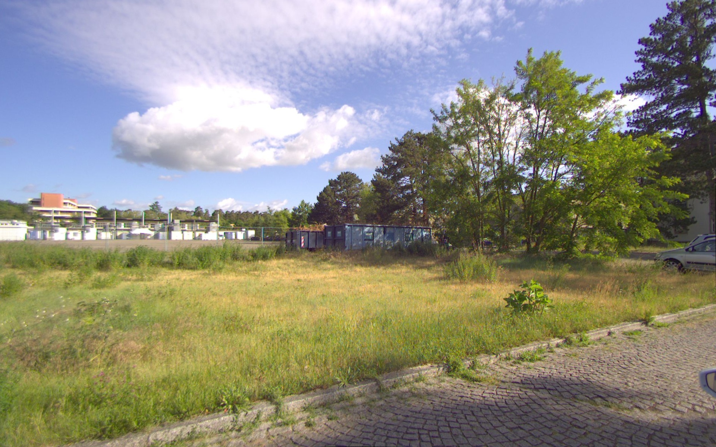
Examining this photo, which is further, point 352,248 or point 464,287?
point 352,248

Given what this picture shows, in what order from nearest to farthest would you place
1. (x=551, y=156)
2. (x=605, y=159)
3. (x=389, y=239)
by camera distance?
(x=605, y=159) → (x=551, y=156) → (x=389, y=239)

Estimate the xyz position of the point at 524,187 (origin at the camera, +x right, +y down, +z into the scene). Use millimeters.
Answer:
(8617, -1973, 19289)

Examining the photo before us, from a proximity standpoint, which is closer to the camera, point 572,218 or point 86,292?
point 86,292

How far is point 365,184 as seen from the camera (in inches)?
2993

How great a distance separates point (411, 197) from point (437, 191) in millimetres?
35804

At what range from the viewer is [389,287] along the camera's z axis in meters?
9.98

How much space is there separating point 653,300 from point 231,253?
14462 millimetres

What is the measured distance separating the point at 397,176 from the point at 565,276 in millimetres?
48607

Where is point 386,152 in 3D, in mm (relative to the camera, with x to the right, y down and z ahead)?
(4385, -11852, 61511)

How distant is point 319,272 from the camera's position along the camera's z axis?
41.4 feet

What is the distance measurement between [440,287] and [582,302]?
3.55 metres

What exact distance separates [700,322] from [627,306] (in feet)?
3.70

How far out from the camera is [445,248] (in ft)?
65.9

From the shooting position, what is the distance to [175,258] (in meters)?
14.4

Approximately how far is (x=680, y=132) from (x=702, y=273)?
2124cm

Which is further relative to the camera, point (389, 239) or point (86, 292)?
point (389, 239)

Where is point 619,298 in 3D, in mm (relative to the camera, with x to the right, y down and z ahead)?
(5150, 1386, 7295)

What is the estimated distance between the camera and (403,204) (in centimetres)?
5567

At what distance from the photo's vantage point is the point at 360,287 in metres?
9.66

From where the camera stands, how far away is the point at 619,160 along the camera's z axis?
14173 mm

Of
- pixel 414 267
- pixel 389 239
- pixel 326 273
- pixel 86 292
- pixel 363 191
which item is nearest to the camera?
pixel 86 292

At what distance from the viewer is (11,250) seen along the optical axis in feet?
46.2
